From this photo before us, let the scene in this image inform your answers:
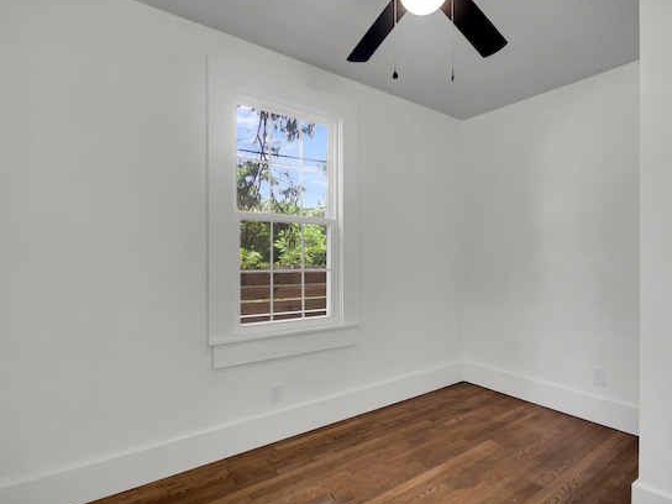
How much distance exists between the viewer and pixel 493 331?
139 inches

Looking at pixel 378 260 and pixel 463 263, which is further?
pixel 463 263

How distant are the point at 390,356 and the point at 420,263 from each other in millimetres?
845

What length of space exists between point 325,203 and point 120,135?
1.38m

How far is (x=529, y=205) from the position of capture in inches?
128

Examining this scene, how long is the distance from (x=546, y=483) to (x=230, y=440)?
1808 mm

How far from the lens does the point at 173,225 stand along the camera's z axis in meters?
2.28

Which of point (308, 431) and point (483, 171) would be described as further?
point (483, 171)

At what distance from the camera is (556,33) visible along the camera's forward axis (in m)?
2.31

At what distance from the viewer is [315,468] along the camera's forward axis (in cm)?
227

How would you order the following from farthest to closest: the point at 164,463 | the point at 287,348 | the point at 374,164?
the point at 374,164 > the point at 287,348 > the point at 164,463

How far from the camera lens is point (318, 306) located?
3.04m

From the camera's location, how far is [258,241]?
278 cm

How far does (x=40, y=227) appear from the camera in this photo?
6.38ft

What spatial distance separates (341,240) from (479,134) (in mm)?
1827

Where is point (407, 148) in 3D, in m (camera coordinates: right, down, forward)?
(0.62, -0.90, 3.37)

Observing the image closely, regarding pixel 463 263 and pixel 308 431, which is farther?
pixel 463 263

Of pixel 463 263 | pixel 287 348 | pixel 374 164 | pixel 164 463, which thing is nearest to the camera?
pixel 164 463

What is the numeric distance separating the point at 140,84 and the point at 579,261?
10.5 ft

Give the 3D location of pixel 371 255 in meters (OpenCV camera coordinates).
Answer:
(0.29, 0.02, 3.12)

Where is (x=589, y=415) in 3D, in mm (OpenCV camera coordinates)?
(1883, 1212, 2812)

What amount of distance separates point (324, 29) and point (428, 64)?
82 centimetres

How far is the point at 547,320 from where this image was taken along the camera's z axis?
10.3 ft
